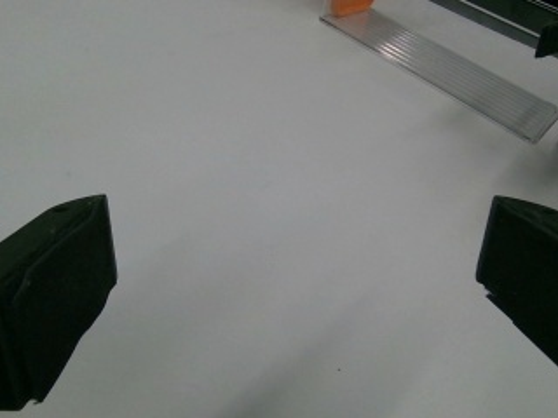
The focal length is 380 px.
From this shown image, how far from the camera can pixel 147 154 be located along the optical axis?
0.750ft

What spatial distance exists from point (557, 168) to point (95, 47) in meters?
0.39

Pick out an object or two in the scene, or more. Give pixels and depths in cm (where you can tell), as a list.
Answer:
- tray (462, 82): 38.1 cm
- orange block (351, 9)

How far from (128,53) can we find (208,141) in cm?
12.2

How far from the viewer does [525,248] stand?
7.7cm

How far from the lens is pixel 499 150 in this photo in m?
0.31

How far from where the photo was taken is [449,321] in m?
0.19

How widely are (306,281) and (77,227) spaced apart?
0.432 feet

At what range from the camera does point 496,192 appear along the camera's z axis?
0.898 ft

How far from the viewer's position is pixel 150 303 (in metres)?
0.17

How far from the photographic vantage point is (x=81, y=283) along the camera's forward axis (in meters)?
0.08

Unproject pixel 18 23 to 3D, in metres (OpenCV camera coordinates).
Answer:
(-0.208, -0.148, 0.296)

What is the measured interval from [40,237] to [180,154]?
6.73 inches

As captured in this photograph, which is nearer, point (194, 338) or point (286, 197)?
point (194, 338)

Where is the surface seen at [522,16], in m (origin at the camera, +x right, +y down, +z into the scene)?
(0.249, -0.198, 0.390)

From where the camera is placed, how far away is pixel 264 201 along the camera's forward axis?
223 millimetres

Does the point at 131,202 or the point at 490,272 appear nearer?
the point at 490,272

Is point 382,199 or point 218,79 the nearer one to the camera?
point 382,199
